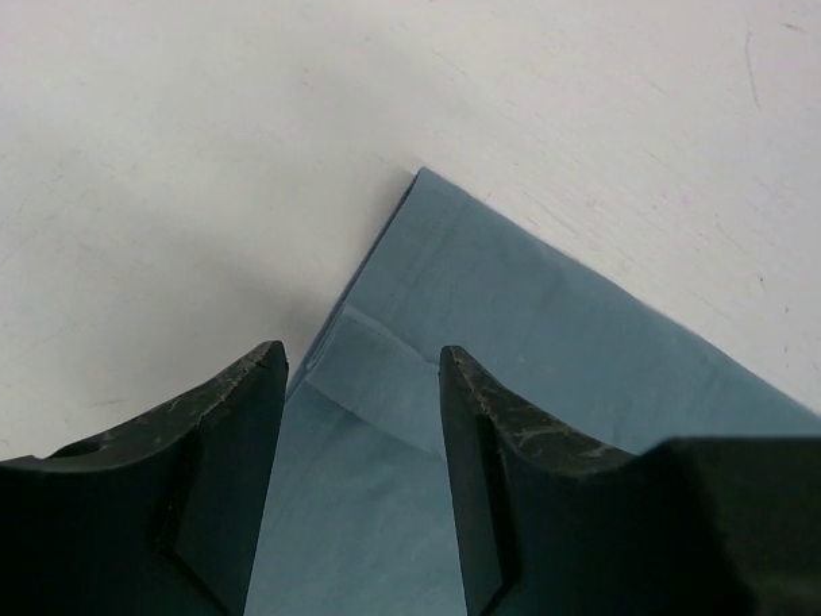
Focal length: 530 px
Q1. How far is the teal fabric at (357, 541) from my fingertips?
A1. 12 cm.

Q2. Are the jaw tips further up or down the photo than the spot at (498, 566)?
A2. Up.

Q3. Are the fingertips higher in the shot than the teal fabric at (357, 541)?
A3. Yes.

